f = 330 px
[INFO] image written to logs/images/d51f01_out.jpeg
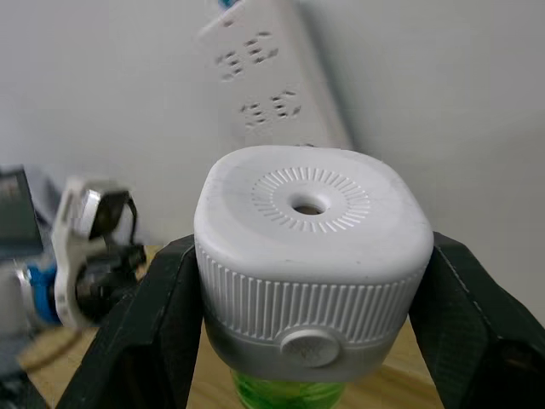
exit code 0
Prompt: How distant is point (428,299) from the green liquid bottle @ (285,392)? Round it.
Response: 5 cm.

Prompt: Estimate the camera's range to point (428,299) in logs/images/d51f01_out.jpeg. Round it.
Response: 8 cm.

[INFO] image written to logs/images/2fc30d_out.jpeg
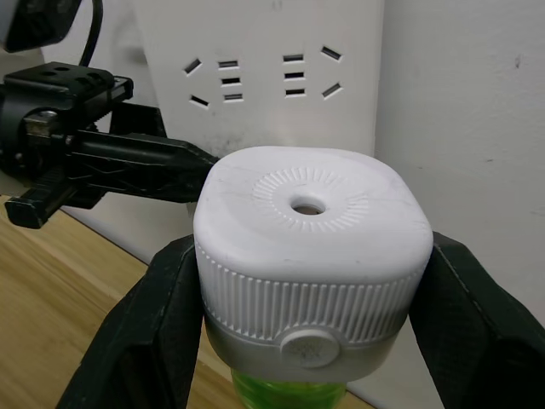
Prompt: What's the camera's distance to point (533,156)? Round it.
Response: 14 cm.

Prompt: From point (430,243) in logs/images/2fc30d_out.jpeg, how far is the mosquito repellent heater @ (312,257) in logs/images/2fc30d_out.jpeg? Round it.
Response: 3 cm.

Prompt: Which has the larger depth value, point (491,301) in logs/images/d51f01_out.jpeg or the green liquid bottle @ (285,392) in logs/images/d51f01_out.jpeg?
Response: The green liquid bottle @ (285,392) in logs/images/d51f01_out.jpeg.

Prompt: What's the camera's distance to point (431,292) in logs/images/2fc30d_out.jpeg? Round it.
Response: 8 cm.

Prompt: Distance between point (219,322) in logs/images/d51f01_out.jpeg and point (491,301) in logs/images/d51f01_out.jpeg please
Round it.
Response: 6 cm.

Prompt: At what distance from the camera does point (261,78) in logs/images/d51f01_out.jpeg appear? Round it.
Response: 24 cm.

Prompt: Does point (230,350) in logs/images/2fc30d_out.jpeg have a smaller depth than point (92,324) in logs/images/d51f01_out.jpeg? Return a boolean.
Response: True

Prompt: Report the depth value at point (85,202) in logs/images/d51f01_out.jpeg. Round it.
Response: 24 cm.

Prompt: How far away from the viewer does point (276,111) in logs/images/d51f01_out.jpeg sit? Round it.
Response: 25 cm.

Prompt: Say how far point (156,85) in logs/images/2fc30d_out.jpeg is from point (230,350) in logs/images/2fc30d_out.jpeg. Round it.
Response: 10 cm.

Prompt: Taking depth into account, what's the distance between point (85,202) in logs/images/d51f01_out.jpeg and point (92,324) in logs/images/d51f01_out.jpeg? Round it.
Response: 10 cm.

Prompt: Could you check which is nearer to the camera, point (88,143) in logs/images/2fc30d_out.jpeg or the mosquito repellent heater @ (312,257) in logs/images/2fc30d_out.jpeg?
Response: The mosquito repellent heater @ (312,257) in logs/images/2fc30d_out.jpeg.

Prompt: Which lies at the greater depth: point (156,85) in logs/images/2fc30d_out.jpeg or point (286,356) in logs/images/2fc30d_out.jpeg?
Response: Point (156,85) in logs/images/2fc30d_out.jpeg.

